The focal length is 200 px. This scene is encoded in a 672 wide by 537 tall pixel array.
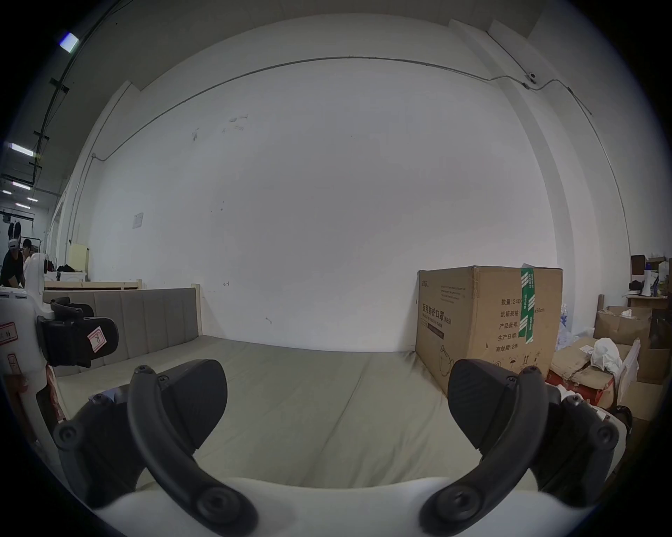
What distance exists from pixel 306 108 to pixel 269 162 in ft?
1.895

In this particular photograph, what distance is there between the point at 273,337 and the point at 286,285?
35.3 centimetres

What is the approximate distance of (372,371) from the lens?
2.819ft

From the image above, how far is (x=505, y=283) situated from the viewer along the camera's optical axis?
0.508 meters

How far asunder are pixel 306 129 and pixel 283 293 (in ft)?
3.966

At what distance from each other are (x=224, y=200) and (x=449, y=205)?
159.0cm

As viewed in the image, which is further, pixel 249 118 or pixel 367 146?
pixel 249 118

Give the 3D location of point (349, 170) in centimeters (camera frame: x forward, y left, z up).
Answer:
(120.2, -8.7, 64.7)

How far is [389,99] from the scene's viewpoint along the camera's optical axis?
119.0 cm

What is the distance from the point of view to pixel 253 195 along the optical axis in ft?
4.122

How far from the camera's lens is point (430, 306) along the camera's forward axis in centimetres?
90.8

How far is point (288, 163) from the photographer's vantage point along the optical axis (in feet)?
4.084

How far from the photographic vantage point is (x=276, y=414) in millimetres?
503

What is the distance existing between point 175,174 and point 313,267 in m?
1.661

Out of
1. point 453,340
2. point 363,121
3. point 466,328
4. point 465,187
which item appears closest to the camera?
point 466,328

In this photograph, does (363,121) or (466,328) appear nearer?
(466,328)

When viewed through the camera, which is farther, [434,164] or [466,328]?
[434,164]

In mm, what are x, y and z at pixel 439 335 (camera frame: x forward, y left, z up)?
(768, -455, -295)

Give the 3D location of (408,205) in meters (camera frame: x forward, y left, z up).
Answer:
(1.154, -0.454, 0.400)

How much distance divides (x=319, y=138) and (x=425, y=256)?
3.583 ft

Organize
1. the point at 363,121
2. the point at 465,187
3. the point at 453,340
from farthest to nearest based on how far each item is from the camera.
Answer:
the point at 363,121
the point at 465,187
the point at 453,340

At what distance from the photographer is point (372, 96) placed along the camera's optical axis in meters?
1.208

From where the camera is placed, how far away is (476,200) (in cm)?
109.5
